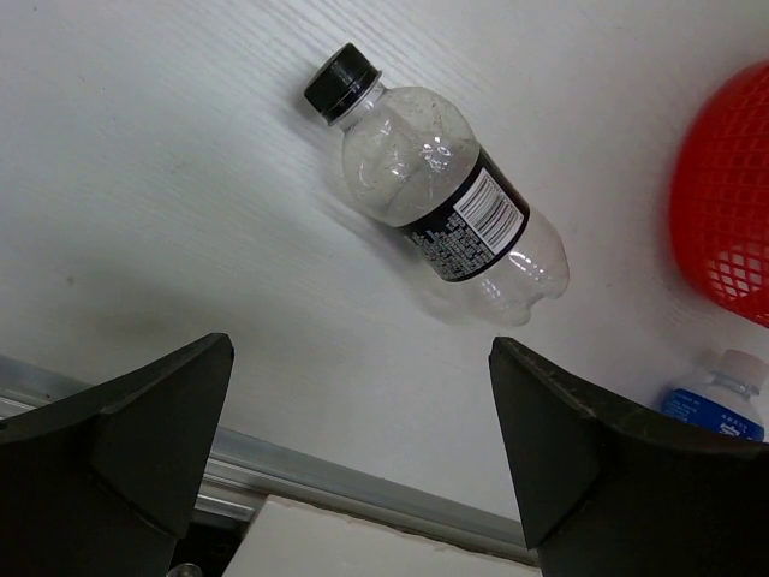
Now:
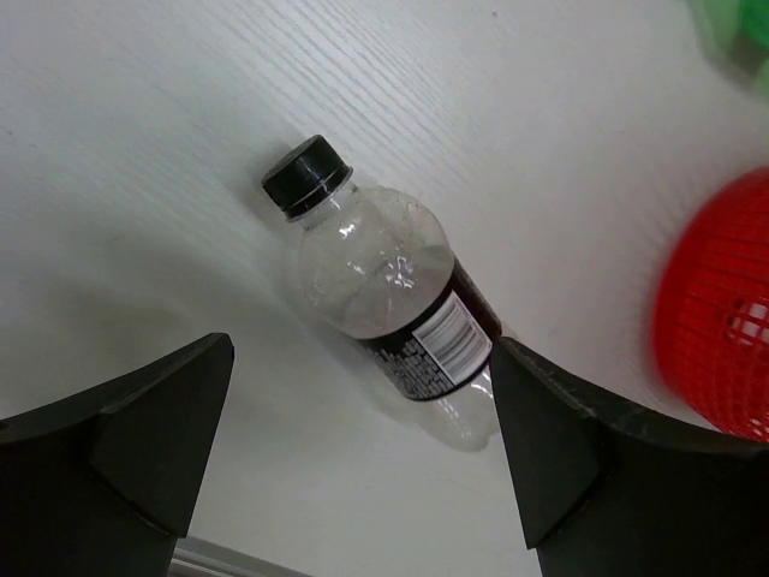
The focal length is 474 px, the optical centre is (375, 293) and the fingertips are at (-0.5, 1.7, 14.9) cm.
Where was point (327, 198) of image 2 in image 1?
[361, 98]
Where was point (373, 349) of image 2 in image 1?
[418, 232]
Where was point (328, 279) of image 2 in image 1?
[371, 170]
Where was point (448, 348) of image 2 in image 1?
[486, 219]
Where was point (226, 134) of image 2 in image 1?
[264, 61]
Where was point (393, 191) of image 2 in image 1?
[418, 88]
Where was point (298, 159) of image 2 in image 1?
[333, 64]
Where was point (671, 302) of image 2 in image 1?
[681, 201]
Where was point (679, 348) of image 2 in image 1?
[695, 248]
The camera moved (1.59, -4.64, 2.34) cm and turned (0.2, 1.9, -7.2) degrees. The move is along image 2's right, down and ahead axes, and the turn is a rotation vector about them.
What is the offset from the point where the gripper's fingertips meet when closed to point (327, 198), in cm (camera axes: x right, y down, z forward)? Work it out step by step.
In image 1: (361, 98)
Lens distortion: small
Corrected for the turn = (361, 98) rotated by (-0.2, -1.9, 7.2) degrees = (370, 99)
Shift in y = 99 - 198 = -99 px
Pixels from centre = 99 - 293 = -194 px
Depth = (focal length * move down - pixels from centre * move ahead) / shift = (474 * (-4.64) - (-194) * 2.34) / (-99) = (-2199.36 - (-453.96)) / (-99) = -1745.4 / (-99) = 17.6 cm
Right of the camera = (x - centre x) * depth / focal length = (327 - 375) * 17.6 / 474 = -1.8 cm
Down from the camera = (y - centre y) * depth / focal length = (198 - 293) * 17.6 / 474 = -3.5 cm
Offset = (right, down, depth) - fingertips = (-1.8, -3.5, 17.6) - (-0.5, 1.7, 14.9) = (-1.3, -5.2, 2.7) cm
Would closing now pinch that exact spot? no
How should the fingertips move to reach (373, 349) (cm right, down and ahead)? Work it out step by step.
In image 1: (418, 232)
Lens distortion: small
Corrected for the turn = (418, 232) rotated by (-0.2, -1.9, 7.2) degrees = (409, 239)
Shift in y = 239 - 349 = -110 px
Pixels from centre = 239 - 293 = -54 px
Depth = (focal length * move down - pixels from centre * move ahead) / shift = (474 * (-4.64) - (-54) * 2.34) / (-110) = (-2199.36 - (-126.36)) / (-110) = -2073 / (-110) = 18.8 cm
Right of the camera = (x - centre x) * depth / focal length = (373 - 375) * 18.8 / 474 = -0.1 cm
Down from the camera = (y - centre y) * depth / focal length = (349 - 293) * 18.8 / 474 = 2.2 cm
Offset = (right, down, depth) - fingertips = (-0.1, 2.2, 18.8) - (-0.5, 1.7, 14.9) = (0.4, 0.5, 3.9) cm
Would closing now pinch that exact spot? no
